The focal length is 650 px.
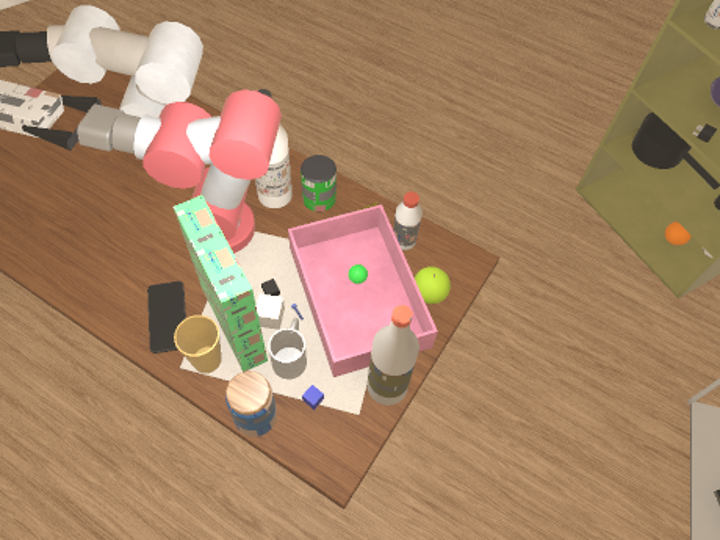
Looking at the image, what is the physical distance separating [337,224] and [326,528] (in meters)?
0.94

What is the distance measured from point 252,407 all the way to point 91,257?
21.25 inches

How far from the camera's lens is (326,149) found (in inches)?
98.46

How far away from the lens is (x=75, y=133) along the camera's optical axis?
1.10 metres

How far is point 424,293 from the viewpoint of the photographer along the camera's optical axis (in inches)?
50.11

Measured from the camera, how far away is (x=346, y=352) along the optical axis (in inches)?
49.43

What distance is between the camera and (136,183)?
144.3 centimetres

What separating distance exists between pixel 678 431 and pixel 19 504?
192.8 centimetres

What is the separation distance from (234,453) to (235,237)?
0.84 metres

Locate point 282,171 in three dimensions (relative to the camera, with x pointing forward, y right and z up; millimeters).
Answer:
(1328, -158, 201)

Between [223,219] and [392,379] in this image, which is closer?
[392,379]

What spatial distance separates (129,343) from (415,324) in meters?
0.56

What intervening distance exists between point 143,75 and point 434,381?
4.121ft

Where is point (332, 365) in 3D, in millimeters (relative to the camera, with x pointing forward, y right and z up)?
(1195, -50, -174)

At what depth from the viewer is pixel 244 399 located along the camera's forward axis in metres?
1.07

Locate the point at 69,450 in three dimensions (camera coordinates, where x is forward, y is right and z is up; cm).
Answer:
(189.1, -85.4, -53.0)

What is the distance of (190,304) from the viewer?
129.8 centimetres

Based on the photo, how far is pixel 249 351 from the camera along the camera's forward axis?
116.7 centimetres

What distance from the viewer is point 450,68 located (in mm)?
2745
